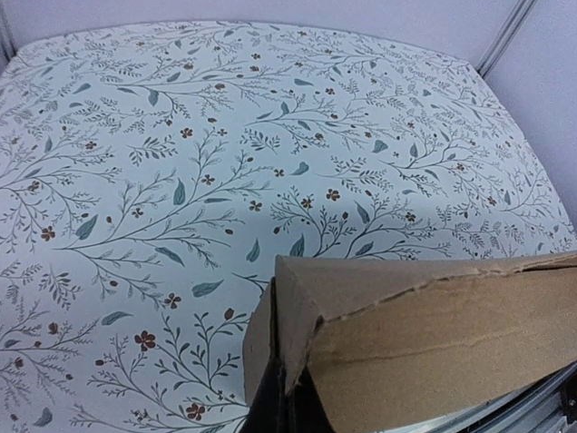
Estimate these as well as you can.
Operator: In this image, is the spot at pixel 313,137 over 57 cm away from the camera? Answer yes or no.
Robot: No.
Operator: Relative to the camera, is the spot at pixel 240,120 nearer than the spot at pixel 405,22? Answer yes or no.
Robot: Yes.
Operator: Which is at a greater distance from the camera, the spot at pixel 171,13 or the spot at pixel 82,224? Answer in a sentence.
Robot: For the spot at pixel 171,13 versus the spot at pixel 82,224, the deeper object is the spot at pixel 171,13.
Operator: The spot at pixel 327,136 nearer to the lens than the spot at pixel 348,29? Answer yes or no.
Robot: Yes.
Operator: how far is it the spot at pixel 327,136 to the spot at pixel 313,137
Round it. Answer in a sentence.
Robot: The Euclidean distance from the spot at pixel 327,136 to the spot at pixel 313,137 measures 2 cm.
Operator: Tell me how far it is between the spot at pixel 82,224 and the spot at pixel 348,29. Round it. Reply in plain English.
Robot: Straight-line distance, the spot at pixel 82,224 to the spot at pixel 348,29: 64 cm.
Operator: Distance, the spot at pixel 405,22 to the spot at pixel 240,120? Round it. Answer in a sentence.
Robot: A straight line from the spot at pixel 405,22 to the spot at pixel 240,120 would be 50 cm long.
